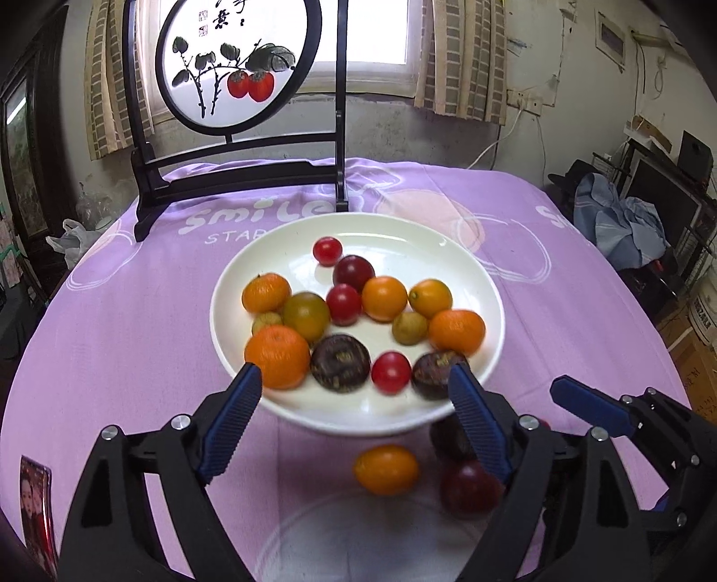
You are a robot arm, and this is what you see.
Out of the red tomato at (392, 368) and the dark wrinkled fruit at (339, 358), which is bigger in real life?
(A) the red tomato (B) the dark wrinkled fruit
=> (B)
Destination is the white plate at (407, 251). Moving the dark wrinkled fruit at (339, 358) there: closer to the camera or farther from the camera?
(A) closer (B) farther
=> (B)
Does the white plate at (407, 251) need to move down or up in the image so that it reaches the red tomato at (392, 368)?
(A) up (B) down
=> (B)
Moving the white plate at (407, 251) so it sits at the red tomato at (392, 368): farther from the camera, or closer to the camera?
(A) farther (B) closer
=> (B)
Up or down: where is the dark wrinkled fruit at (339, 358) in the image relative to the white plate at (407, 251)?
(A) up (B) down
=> (B)
